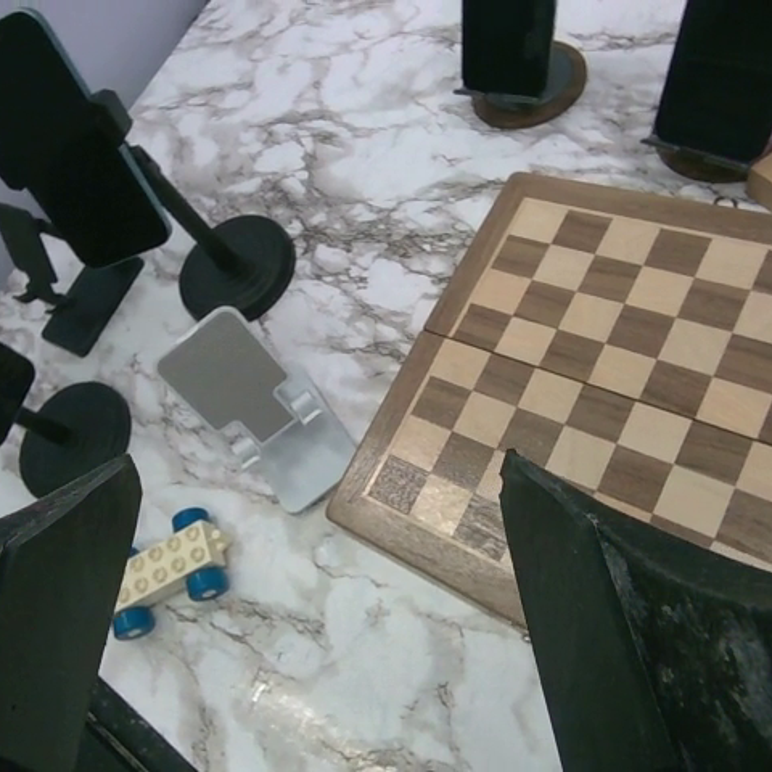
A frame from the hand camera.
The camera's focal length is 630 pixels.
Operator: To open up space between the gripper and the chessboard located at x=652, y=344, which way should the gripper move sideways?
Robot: Left
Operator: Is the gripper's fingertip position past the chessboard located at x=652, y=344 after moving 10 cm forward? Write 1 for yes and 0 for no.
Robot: 0
